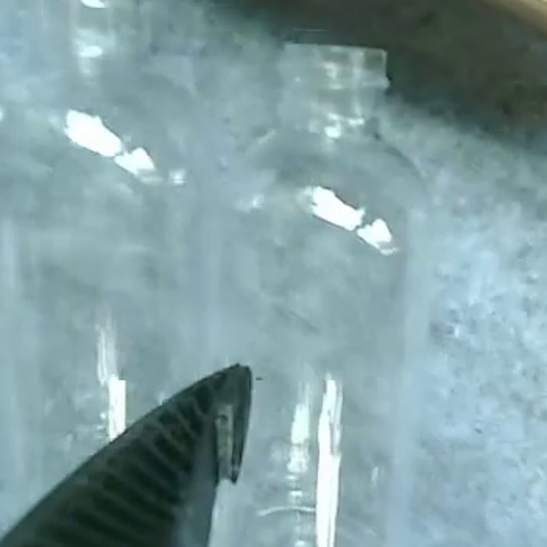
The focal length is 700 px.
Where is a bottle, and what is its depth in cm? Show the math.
Pixel: (326, 270)
Edges: (235, 334), (419, 342)
Span in the image = √((419 − 235)² + (342 − 334)²) = 184 px
Actual span ≈ 4.2 cm
Distance from the camera = focal length × actual span / span in the image = 700 × 4.2 / 184 = 16.0 cm
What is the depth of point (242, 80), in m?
0.14
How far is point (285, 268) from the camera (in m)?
0.16
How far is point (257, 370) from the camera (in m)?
0.16
